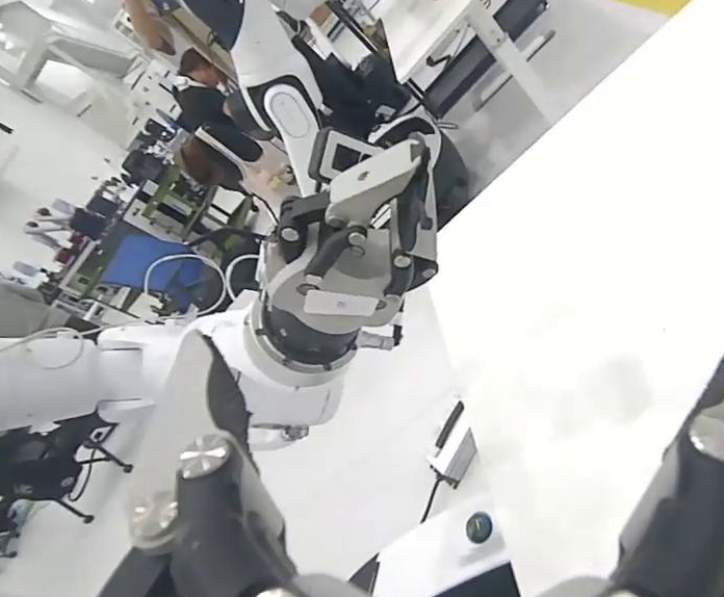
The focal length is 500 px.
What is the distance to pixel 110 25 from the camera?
5.342m

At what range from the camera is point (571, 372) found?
360mm

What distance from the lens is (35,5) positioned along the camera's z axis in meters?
5.111

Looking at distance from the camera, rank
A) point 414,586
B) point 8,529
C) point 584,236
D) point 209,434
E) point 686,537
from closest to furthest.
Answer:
1. point 686,537
2. point 209,434
3. point 584,236
4. point 414,586
5. point 8,529

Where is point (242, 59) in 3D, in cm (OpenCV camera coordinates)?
(-34.7, -78.0, 165.9)

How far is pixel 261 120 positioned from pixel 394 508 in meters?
1.371

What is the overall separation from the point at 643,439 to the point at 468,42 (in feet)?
8.513

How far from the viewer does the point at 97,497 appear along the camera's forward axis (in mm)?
3625

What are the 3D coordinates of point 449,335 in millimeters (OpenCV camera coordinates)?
(107, 39, 506)

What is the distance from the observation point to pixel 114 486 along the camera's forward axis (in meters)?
3.452

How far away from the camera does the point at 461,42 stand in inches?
101.08

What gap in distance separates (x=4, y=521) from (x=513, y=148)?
444.0 cm

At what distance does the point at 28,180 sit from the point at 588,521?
5.942m

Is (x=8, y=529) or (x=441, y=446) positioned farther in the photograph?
(x=8, y=529)

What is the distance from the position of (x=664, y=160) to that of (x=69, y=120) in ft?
19.208

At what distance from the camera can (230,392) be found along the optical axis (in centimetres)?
11.1

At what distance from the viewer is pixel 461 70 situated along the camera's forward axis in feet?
7.857

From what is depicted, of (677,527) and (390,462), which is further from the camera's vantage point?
(390,462)

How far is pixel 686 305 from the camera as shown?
1.005ft

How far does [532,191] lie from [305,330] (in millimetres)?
355

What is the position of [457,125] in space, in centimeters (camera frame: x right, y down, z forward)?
(52.6, -88.3, 233.5)

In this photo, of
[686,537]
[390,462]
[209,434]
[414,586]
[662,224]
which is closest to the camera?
[686,537]

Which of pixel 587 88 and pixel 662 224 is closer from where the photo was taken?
pixel 662 224
